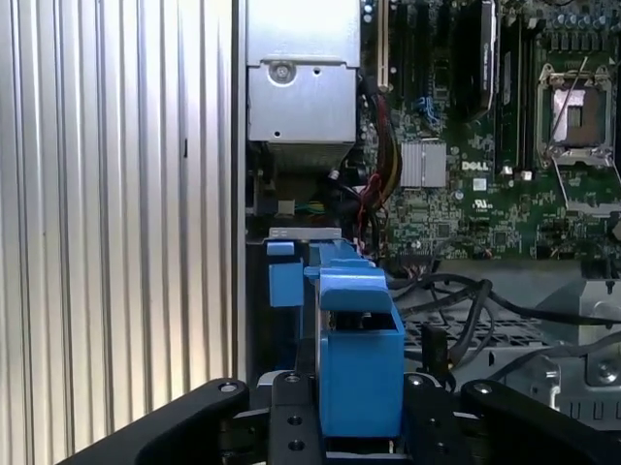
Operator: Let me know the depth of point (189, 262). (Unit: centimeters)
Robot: 38.1 cm
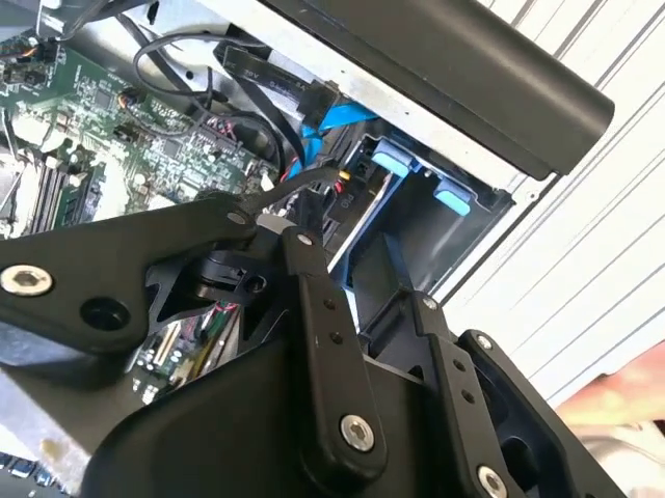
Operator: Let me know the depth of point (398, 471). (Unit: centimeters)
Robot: 7.2 cm
